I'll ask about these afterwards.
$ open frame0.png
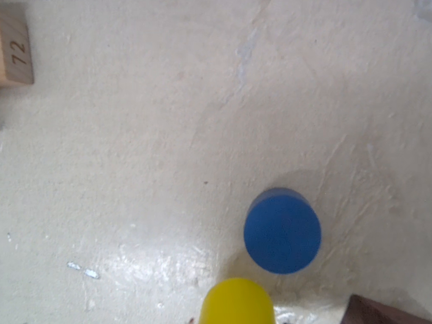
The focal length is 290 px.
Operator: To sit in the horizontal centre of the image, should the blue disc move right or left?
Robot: left
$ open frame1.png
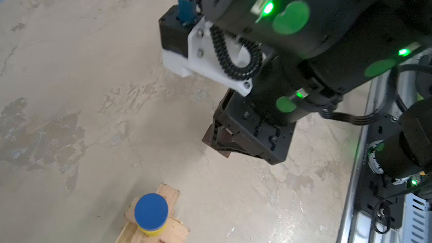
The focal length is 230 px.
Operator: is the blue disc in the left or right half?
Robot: left
